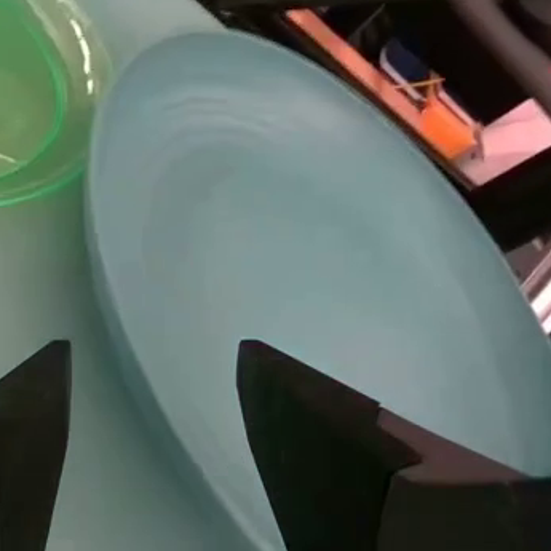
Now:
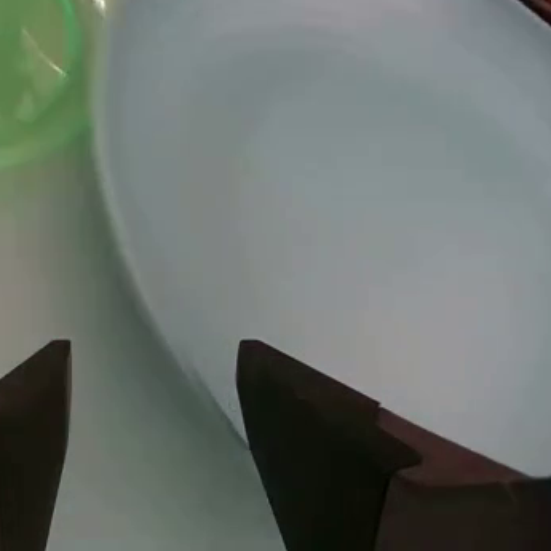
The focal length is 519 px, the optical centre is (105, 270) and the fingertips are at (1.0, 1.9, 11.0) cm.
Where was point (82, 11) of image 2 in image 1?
[74, 94]
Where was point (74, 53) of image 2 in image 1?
[60, 123]
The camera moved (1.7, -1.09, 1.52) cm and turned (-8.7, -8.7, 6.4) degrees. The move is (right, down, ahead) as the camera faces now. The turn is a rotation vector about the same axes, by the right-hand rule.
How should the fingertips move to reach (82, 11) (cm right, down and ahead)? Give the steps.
Match in image 1: (74, 94)
Lens distortion: small
With the camera's turn undone = (74, 94) rotated by (8.7, 8.7, -6.4) degrees = (128, 1)
Shift in x = 128 − 82 = 46 px
Pixels from centre = 128 − 105 = 23 px
Depth = (focal length × move right − pixels from centre × move ahead) ÷ shift = (519 × 1.7 − 23 × 1.52) ÷ 46 = (882.3 − 34.96) ÷ 46 = 847.34 ÷ 46 = 18.4 cm
Right of the camera = (x − centre x) × depth ÷ focal length = (82 − 105) × 18.4 ÷ 519 = -0.8 cm
Down from the camera = (y − centre y) × depth ÷ focal length = (11 − 270) × 18.4 ÷ 519 = -9.2 cm
Offset = (right, down, depth) − fingertips = (-0.8, -9.2, 18.4) − (1.0, 1.9, 11.0) = (-1.8, -11.1, 7.4) cm
Would the fingertips close on that exact spot? no
